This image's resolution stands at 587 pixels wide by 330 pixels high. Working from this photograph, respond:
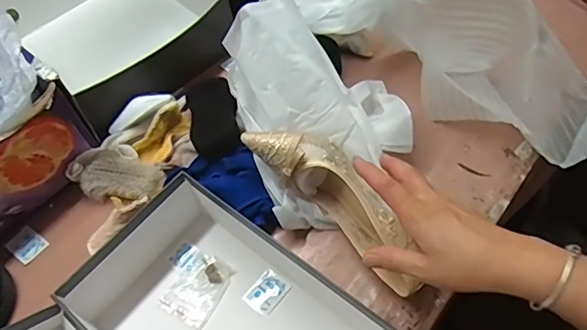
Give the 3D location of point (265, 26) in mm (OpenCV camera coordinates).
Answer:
(-35, -171, 610)

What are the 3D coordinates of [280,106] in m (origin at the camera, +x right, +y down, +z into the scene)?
(-0.016, -0.070, 0.596)

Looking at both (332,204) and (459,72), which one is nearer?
(332,204)

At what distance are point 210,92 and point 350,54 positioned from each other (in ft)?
0.706

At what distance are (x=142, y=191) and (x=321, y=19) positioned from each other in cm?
31.4

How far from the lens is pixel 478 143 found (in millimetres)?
632

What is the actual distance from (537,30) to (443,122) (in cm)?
15.5

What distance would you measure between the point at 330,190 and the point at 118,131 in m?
0.288

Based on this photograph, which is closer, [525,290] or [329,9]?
[525,290]

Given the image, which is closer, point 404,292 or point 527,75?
point 404,292

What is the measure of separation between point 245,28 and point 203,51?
25.4 cm

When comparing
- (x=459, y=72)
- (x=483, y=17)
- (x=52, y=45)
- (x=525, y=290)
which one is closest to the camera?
(x=525, y=290)

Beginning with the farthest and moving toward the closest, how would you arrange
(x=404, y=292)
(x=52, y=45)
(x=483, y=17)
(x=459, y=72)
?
1. (x=52, y=45)
2. (x=459, y=72)
3. (x=483, y=17)
4. (x=404, y=292)

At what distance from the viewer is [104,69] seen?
0.932 meters

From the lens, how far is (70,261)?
592mm

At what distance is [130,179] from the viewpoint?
60.3 centimetres

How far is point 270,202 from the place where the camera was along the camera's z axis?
0.573m

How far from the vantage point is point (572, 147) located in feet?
1.919

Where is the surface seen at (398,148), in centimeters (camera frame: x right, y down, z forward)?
(12.3, -2.0, 57.8)

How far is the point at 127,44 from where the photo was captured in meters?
0.921

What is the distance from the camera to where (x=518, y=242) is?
375mm

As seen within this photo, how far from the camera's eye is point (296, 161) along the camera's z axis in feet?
1.764

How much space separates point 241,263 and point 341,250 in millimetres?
116
